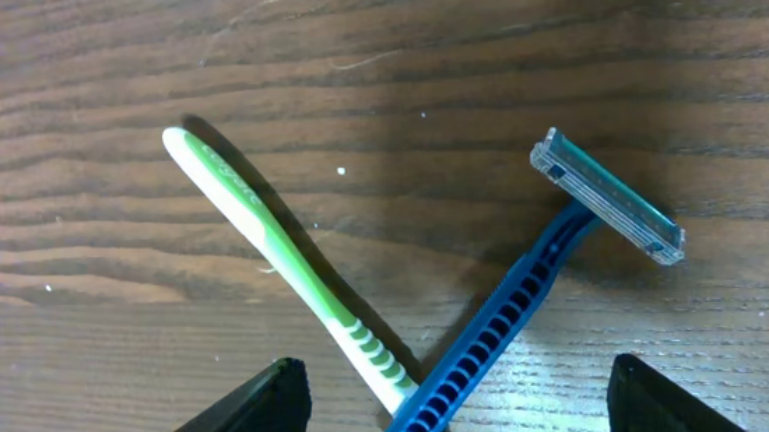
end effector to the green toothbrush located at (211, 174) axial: 6.7 cm
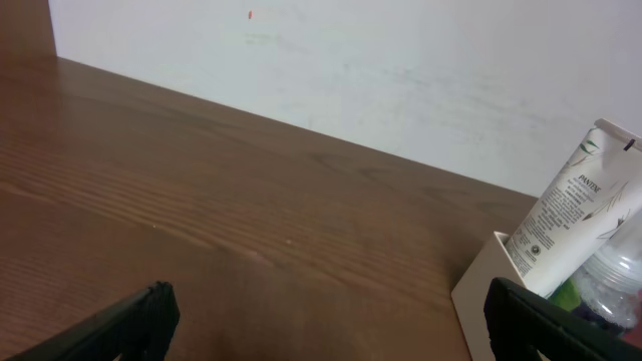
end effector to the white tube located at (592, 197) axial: 13.8 cm
